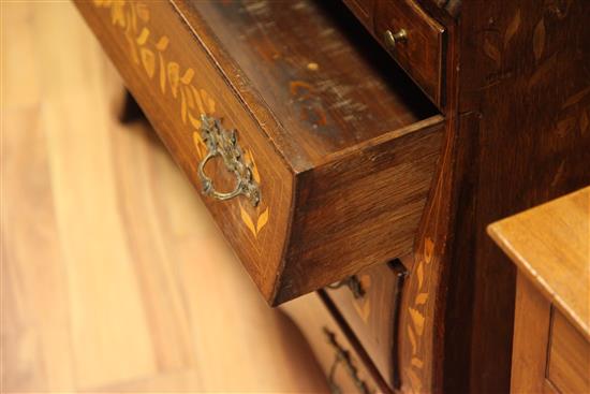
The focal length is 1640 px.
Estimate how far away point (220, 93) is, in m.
1.44
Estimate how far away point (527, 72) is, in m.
1.36
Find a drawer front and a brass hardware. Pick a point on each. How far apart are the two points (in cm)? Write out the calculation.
Drawer front: at (374, 312), depth ≈ 162.2 cm
Brass hardware: at (231, 161), depth ≈ 145.5 cm
Offset in the image plane ≈ 19.9 cm
Depth offset = 162.2 - 145.5 = 16.7 cm
Straight-line distance = √(offset in the image plane² + depth offset²) = √(19.9² + 16.7²) = 26.0 cm
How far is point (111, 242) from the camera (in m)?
2.04
